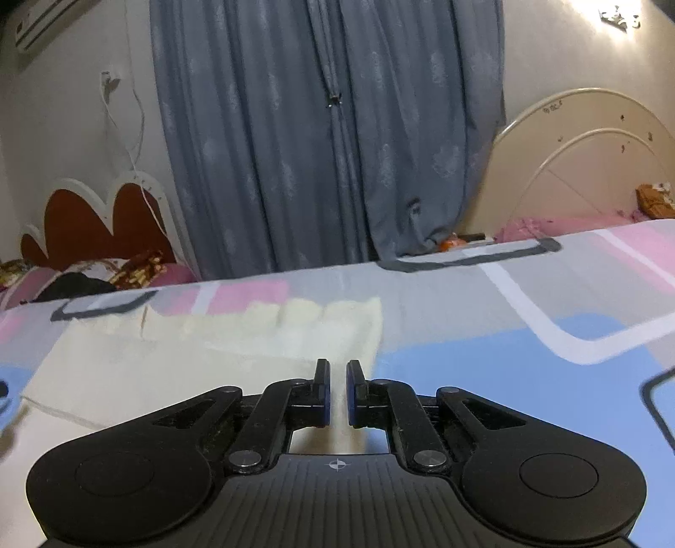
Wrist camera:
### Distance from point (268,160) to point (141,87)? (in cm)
74.6

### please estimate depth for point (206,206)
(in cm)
113.8

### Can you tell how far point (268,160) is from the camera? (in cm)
106.3

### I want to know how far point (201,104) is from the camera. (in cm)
93.1

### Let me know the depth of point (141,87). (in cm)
97.3

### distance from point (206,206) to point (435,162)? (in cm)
87.4

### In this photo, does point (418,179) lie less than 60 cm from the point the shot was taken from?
Nope.

